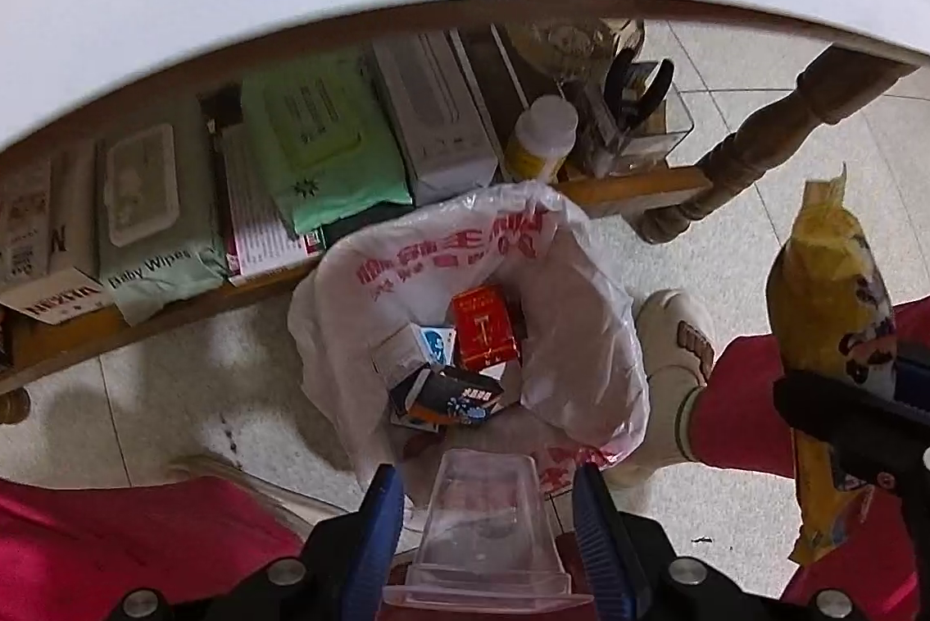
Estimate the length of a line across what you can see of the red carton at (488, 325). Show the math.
Physical size ≈ 5.7 cm
Opposite edges: (456, 335), (509, 320)
Size in the image = √((509 − 456)² + (335 − 320)²) = 55 px
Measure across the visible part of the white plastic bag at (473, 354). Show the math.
Physical size ≈ 24.9 cm
Opposite edges: (316, 406), (630, 303)
Size in the image = √((630 − 316)² + (406 − 303)²) = 330 px
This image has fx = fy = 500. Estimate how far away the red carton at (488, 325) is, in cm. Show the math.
Depth = focal length × physical size / size in the image = 500 × 5.7 / 55 = 51.8 cm
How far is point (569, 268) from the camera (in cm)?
40.7
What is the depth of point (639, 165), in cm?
44.3
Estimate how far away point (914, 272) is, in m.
0.783
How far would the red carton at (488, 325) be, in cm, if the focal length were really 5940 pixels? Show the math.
Depth = focal length × physical size / size in the image = 5940 × 5.7 / 55 = 615.6 cm
